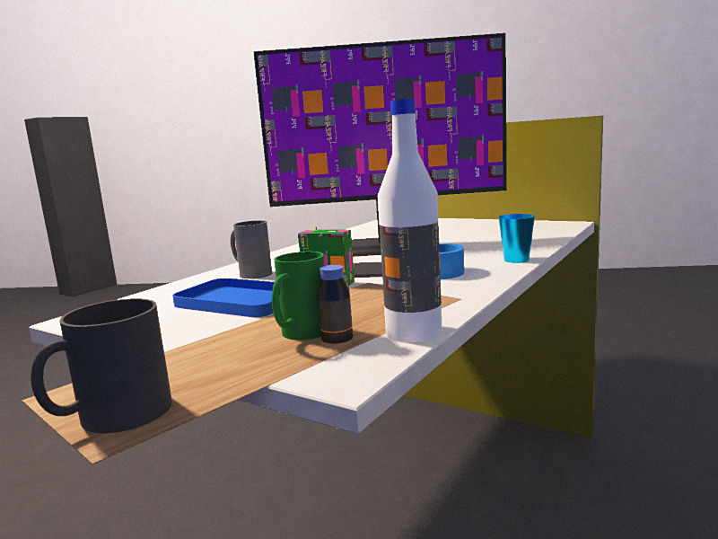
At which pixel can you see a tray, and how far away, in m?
[228, 294], 1.001 m

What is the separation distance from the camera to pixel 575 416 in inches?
63.89

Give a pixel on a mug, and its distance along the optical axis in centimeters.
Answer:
(110, 366), 52.4 centimeters

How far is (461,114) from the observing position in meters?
1.257

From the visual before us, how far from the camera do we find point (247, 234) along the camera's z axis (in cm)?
109.3

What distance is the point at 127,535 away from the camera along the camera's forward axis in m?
1.336

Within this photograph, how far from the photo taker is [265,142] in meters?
1.271

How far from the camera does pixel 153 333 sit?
553 millimetres

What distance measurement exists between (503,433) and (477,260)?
2.497 ft

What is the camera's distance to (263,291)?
1.003 m

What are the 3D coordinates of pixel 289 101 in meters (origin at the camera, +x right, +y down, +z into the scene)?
(-0.156, -0.378, 1.249)

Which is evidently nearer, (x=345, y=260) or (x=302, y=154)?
(x=345, y=260)

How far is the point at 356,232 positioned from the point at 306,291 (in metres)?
0.845

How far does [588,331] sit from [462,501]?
0.580 m

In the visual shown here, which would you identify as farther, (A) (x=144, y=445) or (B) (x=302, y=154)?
(A) (x=144, y=445)

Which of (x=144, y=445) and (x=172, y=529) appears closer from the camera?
(x=172, y=529)

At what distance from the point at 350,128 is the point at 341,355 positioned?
71.3cm

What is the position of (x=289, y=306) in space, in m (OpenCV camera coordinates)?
(-0.093, 0.050, 0.744)

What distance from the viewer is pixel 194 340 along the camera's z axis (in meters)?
0.781
